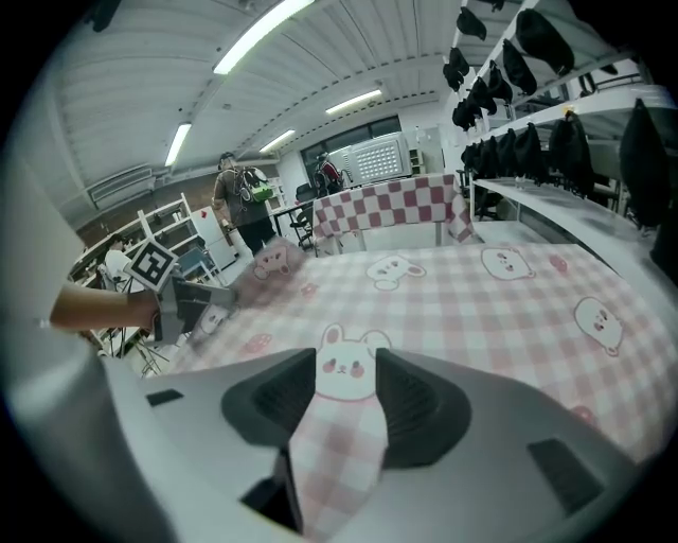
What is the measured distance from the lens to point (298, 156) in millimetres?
4663

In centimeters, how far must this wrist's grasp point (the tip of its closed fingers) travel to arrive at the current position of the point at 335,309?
10.7

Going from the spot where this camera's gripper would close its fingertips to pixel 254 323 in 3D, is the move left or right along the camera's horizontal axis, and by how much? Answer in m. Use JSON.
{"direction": "left", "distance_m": 0.137}

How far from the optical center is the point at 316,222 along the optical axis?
100.5 centimetres

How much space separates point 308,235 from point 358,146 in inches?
83.56

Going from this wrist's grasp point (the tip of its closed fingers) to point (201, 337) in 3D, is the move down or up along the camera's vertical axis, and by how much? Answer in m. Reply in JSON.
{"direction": "down", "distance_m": 0.075}

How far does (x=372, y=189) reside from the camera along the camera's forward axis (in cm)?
79.3

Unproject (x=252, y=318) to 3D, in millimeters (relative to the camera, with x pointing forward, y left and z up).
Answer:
(243, 156, -83)

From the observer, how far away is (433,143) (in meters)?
3.155

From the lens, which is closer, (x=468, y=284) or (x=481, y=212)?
(x=468, y=284)

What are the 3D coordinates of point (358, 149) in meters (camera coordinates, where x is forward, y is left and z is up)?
(0.844, -0.087, 0.744)

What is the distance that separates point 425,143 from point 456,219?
4.273 meters

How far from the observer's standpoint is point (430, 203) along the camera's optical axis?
0.719m

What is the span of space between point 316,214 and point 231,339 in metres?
0.914

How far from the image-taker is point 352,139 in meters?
4.170

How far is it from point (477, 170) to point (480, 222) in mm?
695

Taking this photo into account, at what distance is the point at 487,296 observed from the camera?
14.9 cm

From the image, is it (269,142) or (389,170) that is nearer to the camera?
(389,170)

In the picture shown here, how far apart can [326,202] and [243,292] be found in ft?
2.648

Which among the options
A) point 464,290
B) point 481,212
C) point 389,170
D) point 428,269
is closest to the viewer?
point 464,290

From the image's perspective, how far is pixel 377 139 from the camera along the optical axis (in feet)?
2.564

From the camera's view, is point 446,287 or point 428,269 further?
point 428,269

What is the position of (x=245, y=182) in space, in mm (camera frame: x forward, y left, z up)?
(1339, 997, 875)

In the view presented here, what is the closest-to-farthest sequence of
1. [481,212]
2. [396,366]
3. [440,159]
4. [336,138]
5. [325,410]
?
[396,366], [325,410], [481,212], [440,159], [336,138]

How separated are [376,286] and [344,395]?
147 millimetres

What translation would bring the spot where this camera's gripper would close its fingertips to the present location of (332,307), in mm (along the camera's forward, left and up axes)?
(112, 10, 1)

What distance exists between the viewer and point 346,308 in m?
0.208
